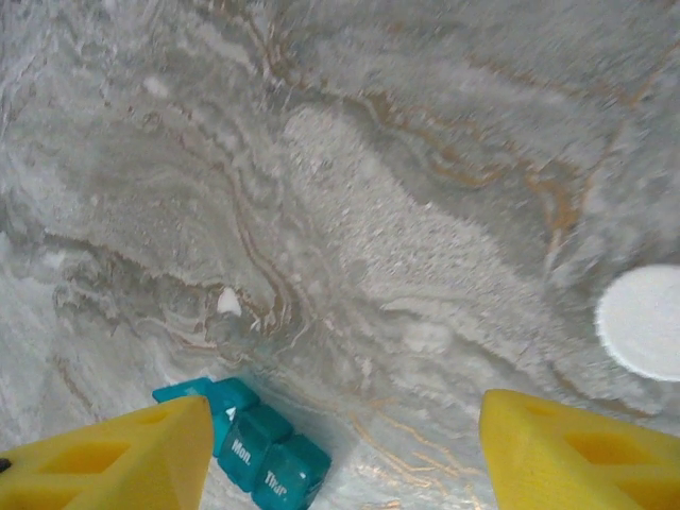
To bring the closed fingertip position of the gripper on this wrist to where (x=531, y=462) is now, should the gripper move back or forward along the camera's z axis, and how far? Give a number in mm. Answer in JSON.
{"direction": "back", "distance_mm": 23}

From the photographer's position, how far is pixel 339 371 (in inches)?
8.97

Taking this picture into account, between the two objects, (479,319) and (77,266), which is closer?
(479,319)

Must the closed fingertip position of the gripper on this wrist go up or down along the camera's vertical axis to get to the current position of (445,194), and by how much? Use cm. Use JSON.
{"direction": "up", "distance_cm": 6.5}

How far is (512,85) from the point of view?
0.613 feet

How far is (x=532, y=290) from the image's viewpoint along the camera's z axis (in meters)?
0.180

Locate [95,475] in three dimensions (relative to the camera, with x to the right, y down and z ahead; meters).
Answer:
(-0.036, 0.032, 0.060)

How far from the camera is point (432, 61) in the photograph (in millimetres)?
206

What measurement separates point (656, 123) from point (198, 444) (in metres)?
0.192

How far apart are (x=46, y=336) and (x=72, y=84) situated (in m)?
0.237

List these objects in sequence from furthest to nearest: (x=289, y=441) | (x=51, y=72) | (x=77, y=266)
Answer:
(x=51, y=72), (x=77, y=266), (x=289, y=441)

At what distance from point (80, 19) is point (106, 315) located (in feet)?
0.888

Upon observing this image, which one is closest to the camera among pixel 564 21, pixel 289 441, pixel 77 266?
pixel 564 21

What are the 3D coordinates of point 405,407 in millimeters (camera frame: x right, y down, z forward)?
(32, 76, 208)

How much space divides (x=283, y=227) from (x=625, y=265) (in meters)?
0.173

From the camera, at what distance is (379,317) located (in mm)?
217

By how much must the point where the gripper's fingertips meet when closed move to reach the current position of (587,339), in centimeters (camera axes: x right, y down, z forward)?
(10.0, -0.1, 7.6)

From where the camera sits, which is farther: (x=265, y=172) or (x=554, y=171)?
(x=265, y=172)

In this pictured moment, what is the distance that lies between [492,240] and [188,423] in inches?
5.99

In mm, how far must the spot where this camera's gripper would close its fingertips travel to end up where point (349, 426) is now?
143

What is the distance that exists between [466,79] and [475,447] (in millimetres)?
173

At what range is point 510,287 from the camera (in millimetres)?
185

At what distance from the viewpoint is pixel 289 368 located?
0.245 meters

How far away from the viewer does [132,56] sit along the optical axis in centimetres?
33.3

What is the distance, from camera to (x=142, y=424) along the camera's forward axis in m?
0.076

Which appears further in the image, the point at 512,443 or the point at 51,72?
the point at 51,72

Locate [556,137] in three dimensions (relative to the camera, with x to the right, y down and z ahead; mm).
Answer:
(93, -51, 177)
